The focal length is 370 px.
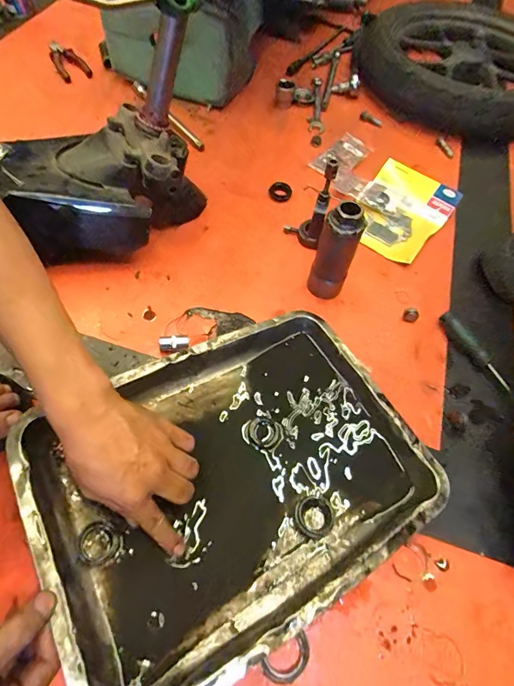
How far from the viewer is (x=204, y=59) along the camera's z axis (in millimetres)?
773

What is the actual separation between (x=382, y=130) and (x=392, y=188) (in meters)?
0.27

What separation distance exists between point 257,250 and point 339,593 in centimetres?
48.3

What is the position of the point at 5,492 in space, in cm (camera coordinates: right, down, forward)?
(-28.6, 17.0, 42.4)

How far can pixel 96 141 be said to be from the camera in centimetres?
54.0

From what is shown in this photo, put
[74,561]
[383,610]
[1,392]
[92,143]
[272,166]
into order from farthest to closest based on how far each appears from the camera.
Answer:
[272,166]
[92,143]
[1,392]
[383,610]
[74,561]

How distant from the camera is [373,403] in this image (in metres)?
0.46

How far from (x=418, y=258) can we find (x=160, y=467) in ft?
1.68

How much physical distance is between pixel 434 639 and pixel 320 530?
0.497 ft

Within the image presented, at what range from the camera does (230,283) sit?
57.6 centimetres

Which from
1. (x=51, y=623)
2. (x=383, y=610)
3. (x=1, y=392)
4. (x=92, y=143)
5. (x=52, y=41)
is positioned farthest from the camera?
(x=52, y=41)

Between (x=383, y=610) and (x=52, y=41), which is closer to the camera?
(x=383, y=610)

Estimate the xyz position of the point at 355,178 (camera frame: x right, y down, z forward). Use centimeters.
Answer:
(18.7, -31.3, 70.9)

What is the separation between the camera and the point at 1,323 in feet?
0.98

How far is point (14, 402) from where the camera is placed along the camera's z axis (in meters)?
0.44

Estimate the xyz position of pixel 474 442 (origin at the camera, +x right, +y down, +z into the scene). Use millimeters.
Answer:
(282, 129, 482)

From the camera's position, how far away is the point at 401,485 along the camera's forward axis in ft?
1.39

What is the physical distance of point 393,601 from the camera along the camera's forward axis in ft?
1.27

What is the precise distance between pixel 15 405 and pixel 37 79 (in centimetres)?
96.5

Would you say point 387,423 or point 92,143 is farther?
point 92,143

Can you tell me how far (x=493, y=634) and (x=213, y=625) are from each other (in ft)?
0.94

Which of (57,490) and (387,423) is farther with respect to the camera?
(387,423)

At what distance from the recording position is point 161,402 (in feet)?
1.46
